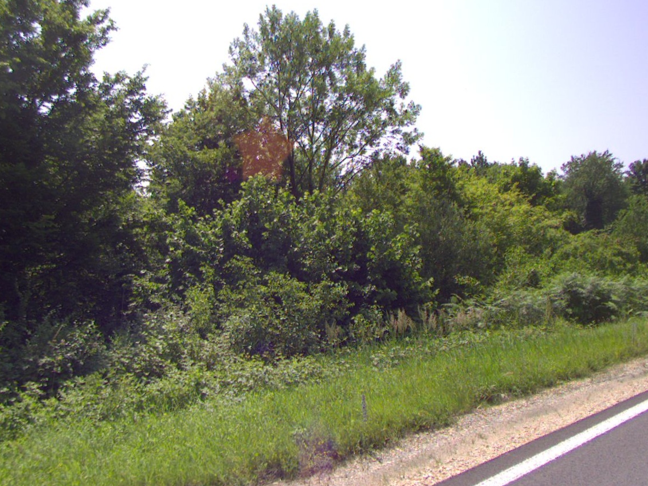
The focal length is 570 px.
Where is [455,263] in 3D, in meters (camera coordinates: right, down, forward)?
(4.05, 0.63, 18.68)

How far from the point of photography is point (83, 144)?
1237cm

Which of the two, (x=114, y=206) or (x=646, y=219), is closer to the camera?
(x=114, y=206)

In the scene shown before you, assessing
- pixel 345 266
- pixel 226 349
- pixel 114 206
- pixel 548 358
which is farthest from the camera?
pixel 114 206

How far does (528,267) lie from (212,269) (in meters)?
11.5

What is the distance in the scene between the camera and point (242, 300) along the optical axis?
1251 cm

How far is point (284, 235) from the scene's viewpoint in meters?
13.2

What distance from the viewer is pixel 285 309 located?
11.0 meters

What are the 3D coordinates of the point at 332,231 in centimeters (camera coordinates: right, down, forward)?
(17, -26, 1405)

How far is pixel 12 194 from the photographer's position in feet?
34.1

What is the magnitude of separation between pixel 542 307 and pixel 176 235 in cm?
934

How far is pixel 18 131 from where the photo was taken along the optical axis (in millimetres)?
10380

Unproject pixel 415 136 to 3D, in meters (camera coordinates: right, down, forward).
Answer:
(3.56, -4.10, 23.76)

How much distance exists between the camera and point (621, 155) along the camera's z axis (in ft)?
260

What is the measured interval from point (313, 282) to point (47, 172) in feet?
21.8

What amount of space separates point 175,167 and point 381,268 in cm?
1046

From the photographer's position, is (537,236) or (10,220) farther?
(537,236)

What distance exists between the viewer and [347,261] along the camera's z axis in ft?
43.9

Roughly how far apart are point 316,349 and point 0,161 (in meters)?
6.74

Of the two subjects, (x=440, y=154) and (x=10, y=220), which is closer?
(x=10, y=220)

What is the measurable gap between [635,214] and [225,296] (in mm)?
58622

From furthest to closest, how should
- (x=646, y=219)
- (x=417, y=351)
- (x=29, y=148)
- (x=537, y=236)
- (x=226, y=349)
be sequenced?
(x=646, y=219)
(x=537, y=236)
(x=29, y=148)
(x=417, y=351)
(x=226, y=349)

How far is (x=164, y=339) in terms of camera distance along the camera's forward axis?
911cm
